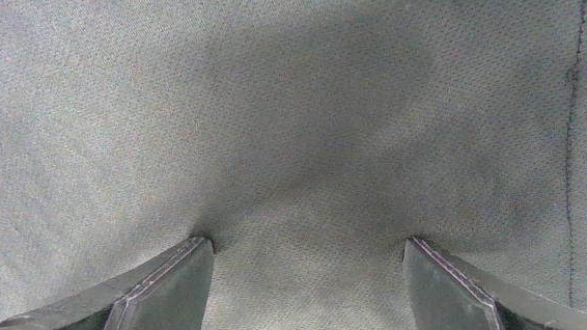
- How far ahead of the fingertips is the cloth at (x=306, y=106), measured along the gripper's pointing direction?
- The cloth: 1.8 centimetres.
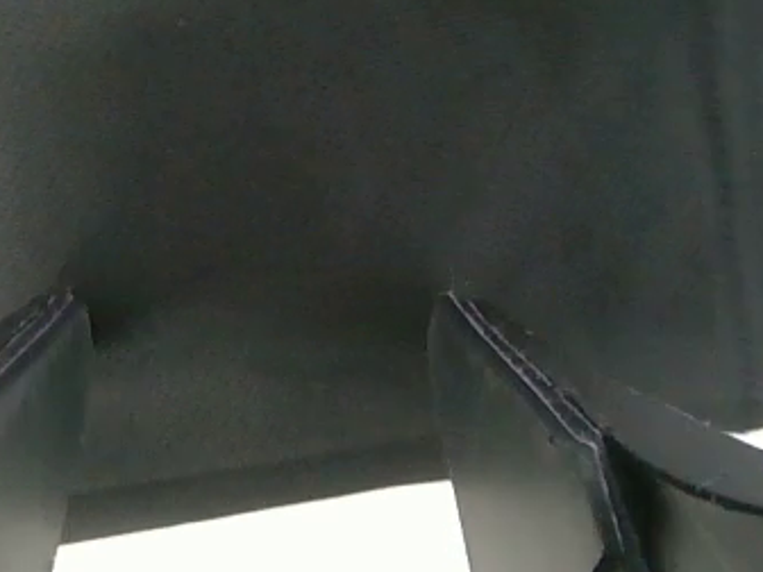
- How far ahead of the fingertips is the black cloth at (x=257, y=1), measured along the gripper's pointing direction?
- The black cloth: 2.4 centimetres.
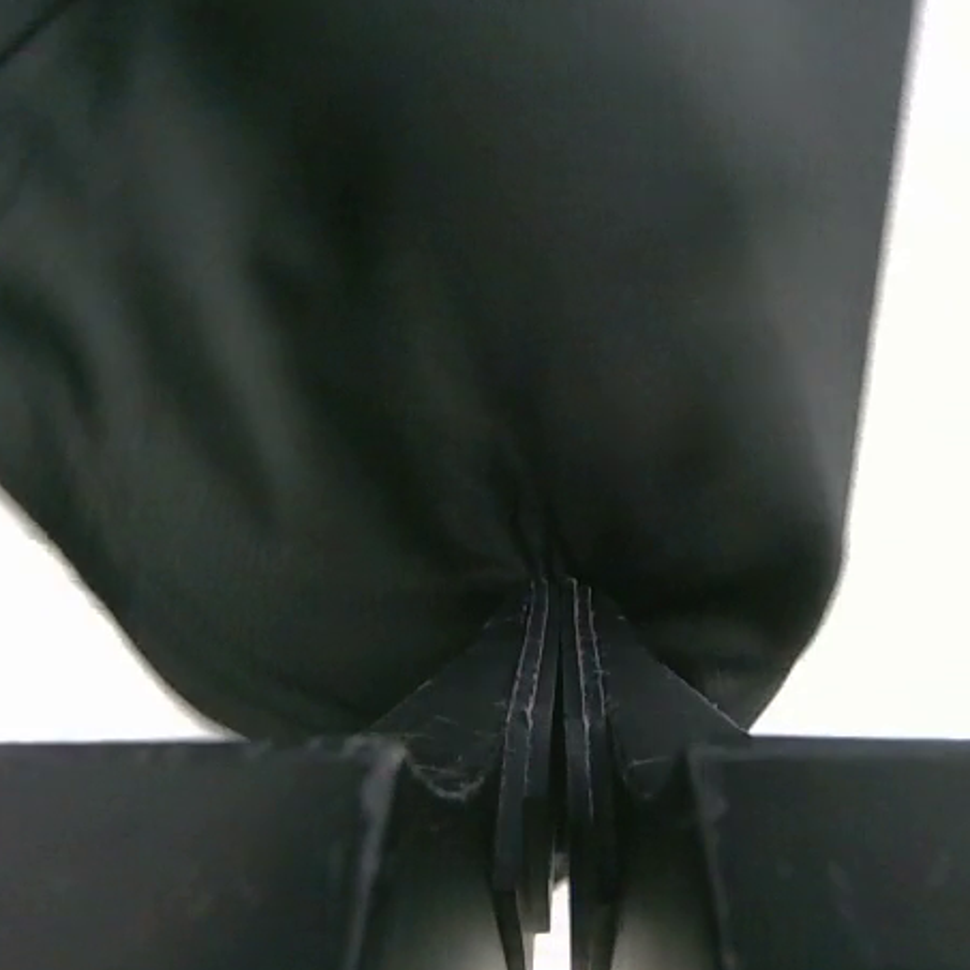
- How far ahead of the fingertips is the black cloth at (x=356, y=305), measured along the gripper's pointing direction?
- The black cloth: 3.5 centimetres.
